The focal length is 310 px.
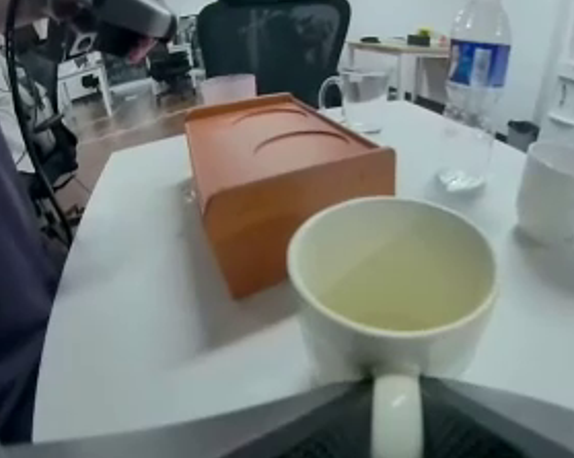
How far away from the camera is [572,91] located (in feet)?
4.180

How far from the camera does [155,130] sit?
10.913 feet

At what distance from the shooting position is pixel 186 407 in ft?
0.562

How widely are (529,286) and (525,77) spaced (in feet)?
8.052

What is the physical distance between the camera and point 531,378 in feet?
0.423

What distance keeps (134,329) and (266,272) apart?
0.104 m

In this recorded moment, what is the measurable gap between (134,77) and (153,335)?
6914 millimetres

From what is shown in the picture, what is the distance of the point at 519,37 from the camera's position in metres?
1.628

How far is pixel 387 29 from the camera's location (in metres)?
3.309

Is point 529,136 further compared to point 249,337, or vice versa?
point 529,136

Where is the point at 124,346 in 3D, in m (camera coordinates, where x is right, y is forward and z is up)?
(-0.116, 0.215, -0.078)

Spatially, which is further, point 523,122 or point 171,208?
point 523,122

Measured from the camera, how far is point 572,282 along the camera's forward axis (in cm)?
17.4

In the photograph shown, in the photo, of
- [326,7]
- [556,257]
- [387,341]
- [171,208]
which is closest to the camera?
[387,341]

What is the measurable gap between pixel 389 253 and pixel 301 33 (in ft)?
3.130

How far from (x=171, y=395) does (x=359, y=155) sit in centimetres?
19.1

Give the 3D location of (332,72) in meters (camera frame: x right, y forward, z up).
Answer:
(0.116, 0.916, 0.487)

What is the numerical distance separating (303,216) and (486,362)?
15.2 cm

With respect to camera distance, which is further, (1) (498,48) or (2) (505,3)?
(2) (505,3)

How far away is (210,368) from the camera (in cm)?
18.9

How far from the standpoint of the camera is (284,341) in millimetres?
195

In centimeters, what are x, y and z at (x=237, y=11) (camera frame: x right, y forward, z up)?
(-19.7, 90.9, 67.3)

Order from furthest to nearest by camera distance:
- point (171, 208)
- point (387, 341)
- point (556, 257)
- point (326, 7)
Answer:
point (326, 7)
point (171, 208)
point (556, 257)
point (387, 341)
